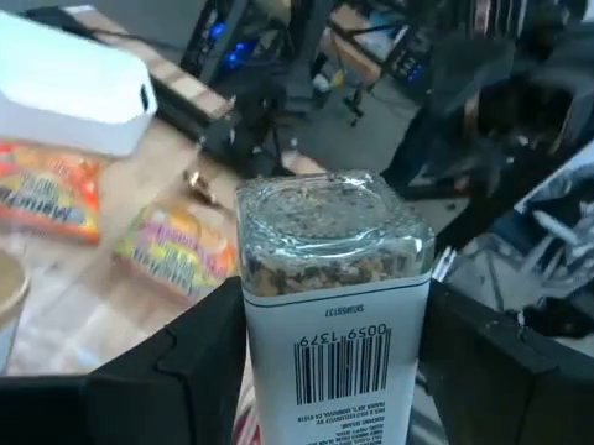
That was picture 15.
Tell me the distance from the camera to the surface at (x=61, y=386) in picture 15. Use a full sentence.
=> The z-distance from the camera to the surface at (x=61, y=386) in picture 15 is 3.4 centimeters.
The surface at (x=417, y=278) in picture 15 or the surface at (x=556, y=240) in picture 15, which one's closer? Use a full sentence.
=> Looking at the surface at (x=556, y=240) in picture 15 and the surface at (x=417, y=278) in picture 15, the camera sits closer to the surface at (x=417, y=278) in picture 15.
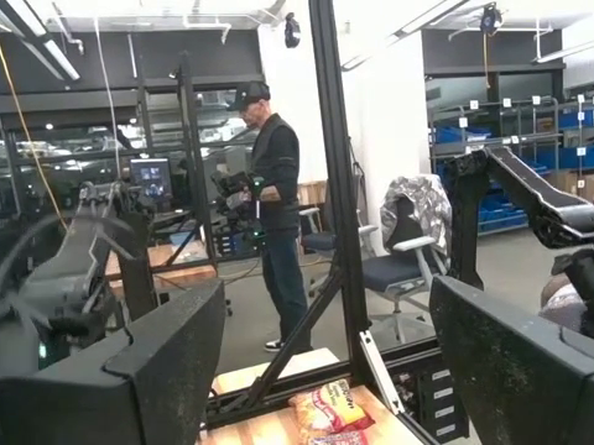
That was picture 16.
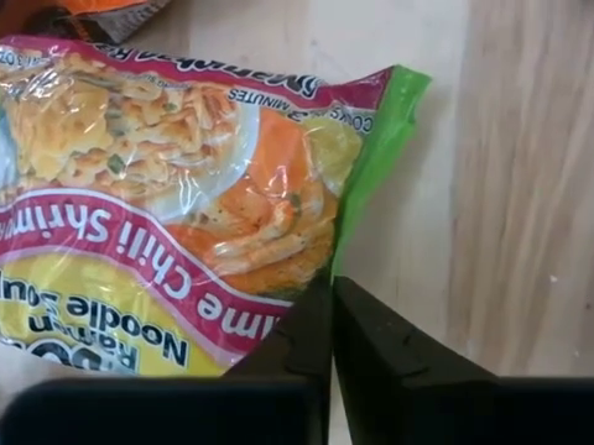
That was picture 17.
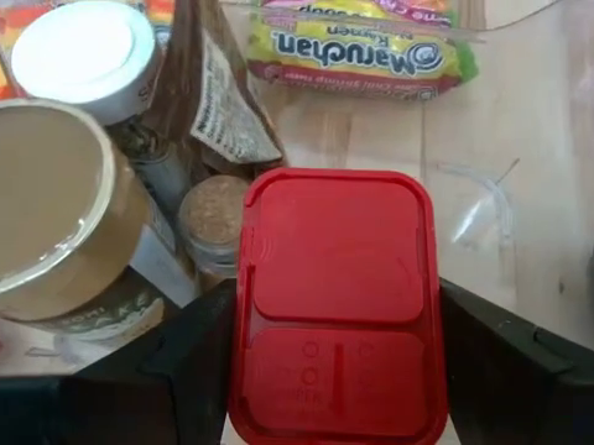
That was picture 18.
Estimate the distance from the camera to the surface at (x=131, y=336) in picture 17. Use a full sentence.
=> The picture puts the surface at (x=131, y=336) in picture 17 at a depth of 10.6 centimeters.
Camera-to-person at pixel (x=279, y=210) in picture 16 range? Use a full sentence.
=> The person at pixel (x=279, y=210) in picture 16 appears at a camera distance of 223.7 centimeters.
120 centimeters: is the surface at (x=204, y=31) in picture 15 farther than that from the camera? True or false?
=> true
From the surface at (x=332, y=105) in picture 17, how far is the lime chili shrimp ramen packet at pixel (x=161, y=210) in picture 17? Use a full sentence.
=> A string stretched from the surface at (x=332, y=105) in picture 17 to the lime chili shrimp ramen packet at pixel (x=161, y=210) in picture 17 would measure 5.1 centimeters.
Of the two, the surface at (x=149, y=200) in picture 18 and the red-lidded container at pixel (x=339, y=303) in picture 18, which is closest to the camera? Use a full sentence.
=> Of the surface at (x=149, y=200) in picture 18 and the red-lidded container at pixel (x=339, y=303) in picture 18, the camera is closer to the red-lidded container at pixel (x=339, y=303) in picture 18.
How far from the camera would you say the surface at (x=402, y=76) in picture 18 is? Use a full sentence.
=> Along the camera's viewing axis, the surface at (x=402, y=76) in picture 18 is 22.8 centimeters out.
